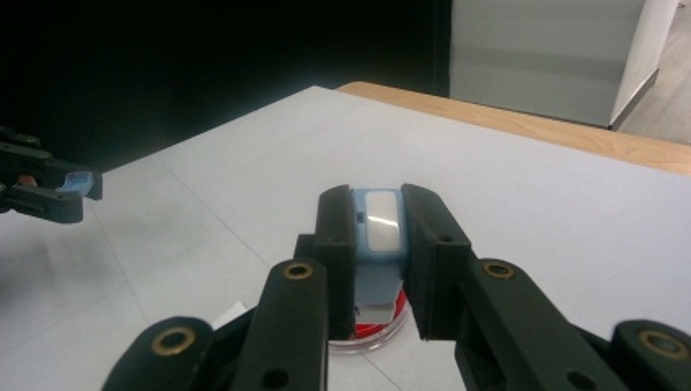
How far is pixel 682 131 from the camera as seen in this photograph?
1.375 meters

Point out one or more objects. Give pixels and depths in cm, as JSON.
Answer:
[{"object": "dish", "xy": [375, 334], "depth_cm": 20.8}]

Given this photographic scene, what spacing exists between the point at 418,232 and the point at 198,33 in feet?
2.119

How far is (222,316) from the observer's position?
0.816 feet

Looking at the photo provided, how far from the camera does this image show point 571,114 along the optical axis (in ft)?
4.893

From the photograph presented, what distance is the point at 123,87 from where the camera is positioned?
0.526 m

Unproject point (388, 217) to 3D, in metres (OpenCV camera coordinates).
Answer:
(0.011, 0.006, 0.092)

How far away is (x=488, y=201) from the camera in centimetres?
31.0

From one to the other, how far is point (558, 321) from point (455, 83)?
6.205ft

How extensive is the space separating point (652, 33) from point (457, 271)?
193.7 cm

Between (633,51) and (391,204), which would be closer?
(391,204)

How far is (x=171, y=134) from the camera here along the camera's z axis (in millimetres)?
593

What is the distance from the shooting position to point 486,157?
1.209ft

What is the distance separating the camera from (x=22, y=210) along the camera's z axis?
24.0 centimetres

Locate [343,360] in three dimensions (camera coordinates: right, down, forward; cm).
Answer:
(-0.1, 9.9, 21.1)

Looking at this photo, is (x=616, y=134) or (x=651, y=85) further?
(x=651, y=85)

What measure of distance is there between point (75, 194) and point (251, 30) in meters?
0.539

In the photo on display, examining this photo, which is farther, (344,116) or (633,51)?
(633,51)
